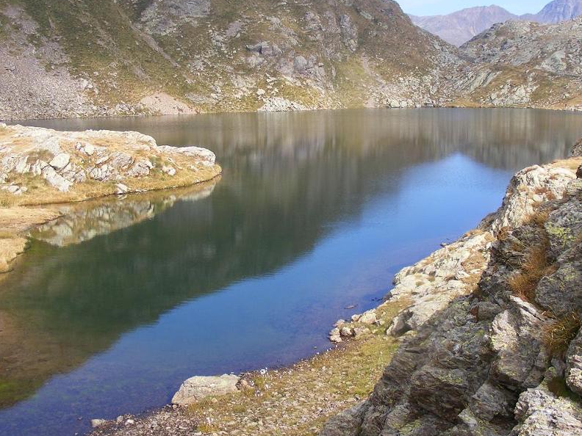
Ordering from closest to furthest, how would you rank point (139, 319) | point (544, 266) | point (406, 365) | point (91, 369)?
point (544, 266)
point (406, 365)
point (91, 369)
point (139, 319)

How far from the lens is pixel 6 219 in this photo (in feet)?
200

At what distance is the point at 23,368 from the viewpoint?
31823 mm

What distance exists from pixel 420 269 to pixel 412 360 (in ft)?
93.0

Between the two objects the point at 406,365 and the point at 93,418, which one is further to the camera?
the point at 93,418

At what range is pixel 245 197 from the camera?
75.9 m

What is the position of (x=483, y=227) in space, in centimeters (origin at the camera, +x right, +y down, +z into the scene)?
(1642, 78, 4542)

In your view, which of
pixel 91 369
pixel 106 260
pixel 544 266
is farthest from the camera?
pixel 106 260

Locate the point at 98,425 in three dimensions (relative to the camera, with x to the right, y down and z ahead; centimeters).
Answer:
(-901, 970, 2614)

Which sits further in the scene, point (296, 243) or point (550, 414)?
point (296, 243)

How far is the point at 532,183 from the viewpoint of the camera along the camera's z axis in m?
38.2

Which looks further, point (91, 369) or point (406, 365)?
point (91, 369)

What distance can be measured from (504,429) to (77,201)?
69.5 m

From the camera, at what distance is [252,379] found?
29.9m

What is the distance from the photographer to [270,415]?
25.4 m

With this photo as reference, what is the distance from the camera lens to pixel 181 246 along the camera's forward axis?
56.2 metres

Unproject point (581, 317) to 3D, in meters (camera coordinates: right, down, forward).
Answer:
(5.46, 1.87, 10.01)

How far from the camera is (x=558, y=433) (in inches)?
356

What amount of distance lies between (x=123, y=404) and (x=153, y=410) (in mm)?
1961

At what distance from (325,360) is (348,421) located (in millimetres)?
14659

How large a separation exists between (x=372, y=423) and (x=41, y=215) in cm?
5916

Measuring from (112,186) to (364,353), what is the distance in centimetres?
5583

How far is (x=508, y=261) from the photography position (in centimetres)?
1402
